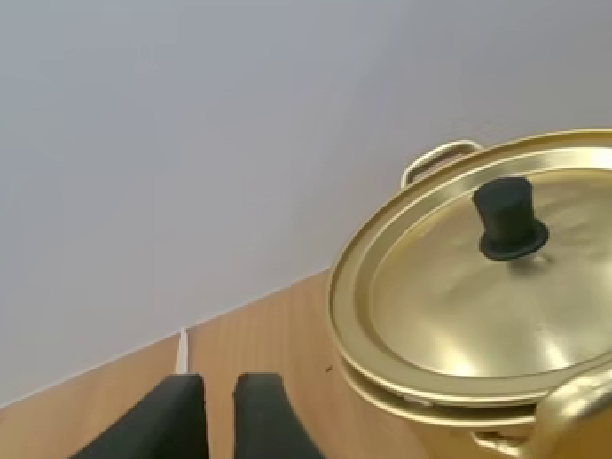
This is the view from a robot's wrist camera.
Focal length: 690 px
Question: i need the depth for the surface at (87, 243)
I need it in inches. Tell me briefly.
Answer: 19.5 inches.

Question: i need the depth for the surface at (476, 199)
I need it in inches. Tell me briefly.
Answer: 10.8 inches.

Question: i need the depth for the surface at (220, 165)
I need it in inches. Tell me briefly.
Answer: 18.7 inches.

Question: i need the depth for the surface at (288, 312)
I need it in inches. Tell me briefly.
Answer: 18.9 inches.

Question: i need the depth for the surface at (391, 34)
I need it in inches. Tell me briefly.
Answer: 17.5 inches.

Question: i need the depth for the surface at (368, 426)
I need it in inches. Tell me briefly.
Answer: 13.7 inches.

